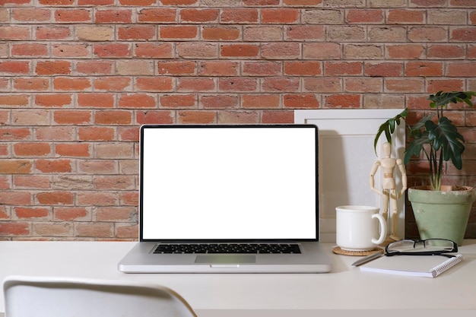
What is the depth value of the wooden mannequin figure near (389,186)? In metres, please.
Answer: The wooden mannequin figure near (389,186) sits about 1.63 metres away.
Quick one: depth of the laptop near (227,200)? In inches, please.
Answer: Somewhere near 63 inches.
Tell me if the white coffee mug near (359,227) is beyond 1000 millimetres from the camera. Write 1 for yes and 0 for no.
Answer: 1
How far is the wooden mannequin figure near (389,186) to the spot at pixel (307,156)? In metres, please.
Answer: It's about 0.18 metres.
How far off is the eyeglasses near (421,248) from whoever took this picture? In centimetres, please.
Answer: It's about 155 centimetres away.
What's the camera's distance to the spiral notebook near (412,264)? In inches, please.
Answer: Maybe 56 inches.
